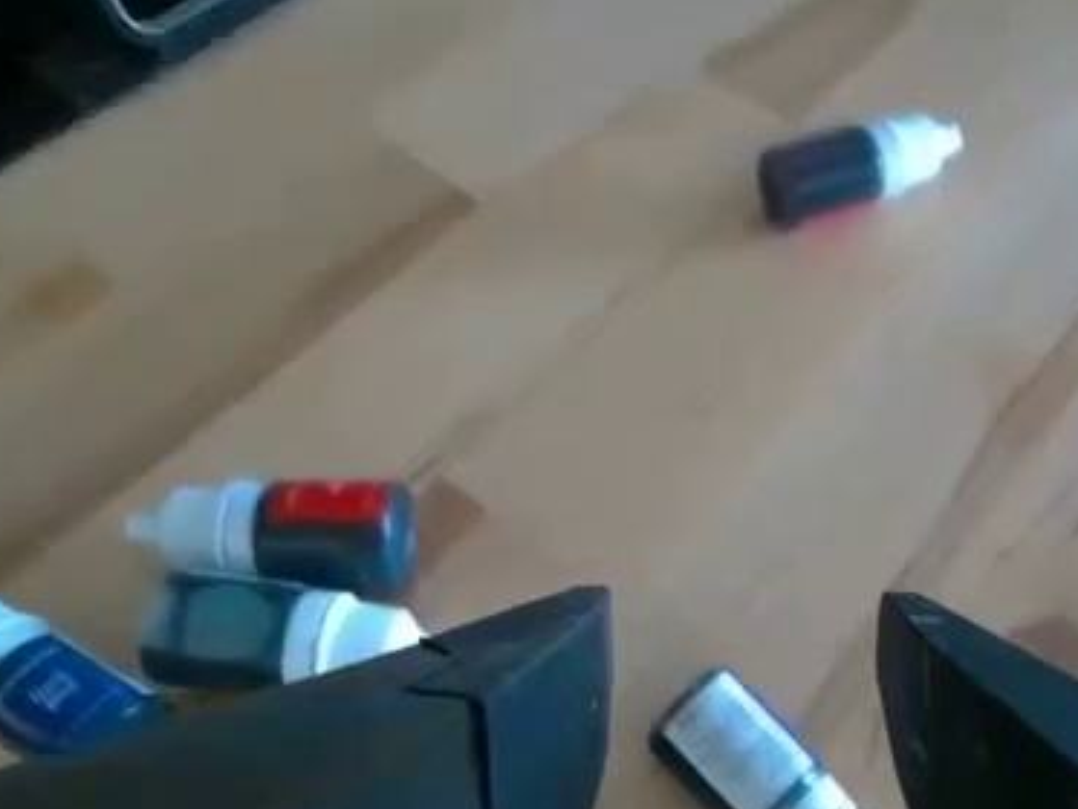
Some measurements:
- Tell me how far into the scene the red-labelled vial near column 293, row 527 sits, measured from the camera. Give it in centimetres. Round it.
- The red-labelled vial near column 293, row 527 sits about 16 centimetres away.
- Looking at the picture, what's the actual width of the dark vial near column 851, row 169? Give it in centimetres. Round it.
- It's about 2 centimetres across.
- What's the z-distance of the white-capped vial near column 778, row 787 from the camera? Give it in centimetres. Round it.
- 14 centimetres.
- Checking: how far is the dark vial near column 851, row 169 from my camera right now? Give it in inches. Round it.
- Close to 8 inches.
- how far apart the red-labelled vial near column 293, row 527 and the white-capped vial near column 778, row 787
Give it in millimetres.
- ~90 millimetres
